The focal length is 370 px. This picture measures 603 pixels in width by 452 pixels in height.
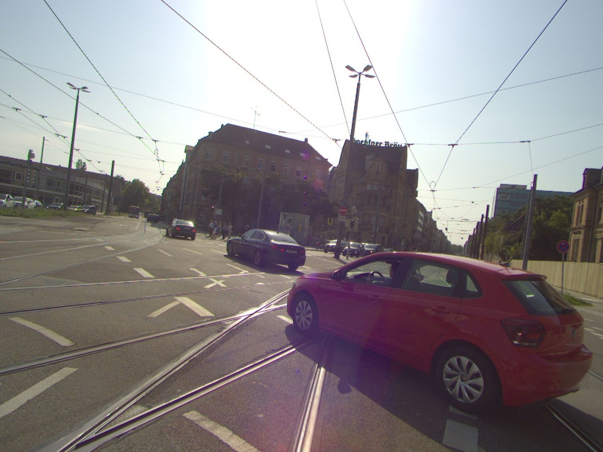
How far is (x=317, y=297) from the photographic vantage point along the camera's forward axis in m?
5.73

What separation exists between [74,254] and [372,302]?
10.1 meters

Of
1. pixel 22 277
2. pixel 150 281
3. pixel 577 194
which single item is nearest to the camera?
pixel 22 277

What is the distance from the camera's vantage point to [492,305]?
3.54 meters

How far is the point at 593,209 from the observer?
43.4 meters

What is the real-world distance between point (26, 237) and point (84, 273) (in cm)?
854

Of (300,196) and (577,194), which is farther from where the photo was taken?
(300,196)

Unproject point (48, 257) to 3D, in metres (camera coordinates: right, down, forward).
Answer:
(-6.76, 0.80, 9.89)

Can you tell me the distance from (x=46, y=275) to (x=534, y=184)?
27.9 meters

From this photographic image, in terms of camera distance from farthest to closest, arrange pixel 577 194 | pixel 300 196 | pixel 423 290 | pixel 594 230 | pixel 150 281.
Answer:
pixel 300 196 > pixel 577 194 > pixel 594 230 > pixel 150 281 > pixel 423 290

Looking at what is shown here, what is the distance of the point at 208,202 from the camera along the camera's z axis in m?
65.9

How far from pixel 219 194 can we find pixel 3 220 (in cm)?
3842

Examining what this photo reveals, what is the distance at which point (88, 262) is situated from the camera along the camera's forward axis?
9.93 m

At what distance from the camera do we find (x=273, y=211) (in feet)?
232

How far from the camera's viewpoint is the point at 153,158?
2828cm

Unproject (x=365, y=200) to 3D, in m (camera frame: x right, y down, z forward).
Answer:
(13.45, -5.21, 79.08)

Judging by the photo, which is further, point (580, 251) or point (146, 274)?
point (580, 251)

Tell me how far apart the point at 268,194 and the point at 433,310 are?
6726 centimetres

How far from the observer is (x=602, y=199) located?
41.5 meters

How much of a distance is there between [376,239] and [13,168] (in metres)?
67.6

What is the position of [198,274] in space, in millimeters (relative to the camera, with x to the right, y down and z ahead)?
(-2906, 1310, 10437)

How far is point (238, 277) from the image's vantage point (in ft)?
35.9

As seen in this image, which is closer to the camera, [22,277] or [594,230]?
[22,277]
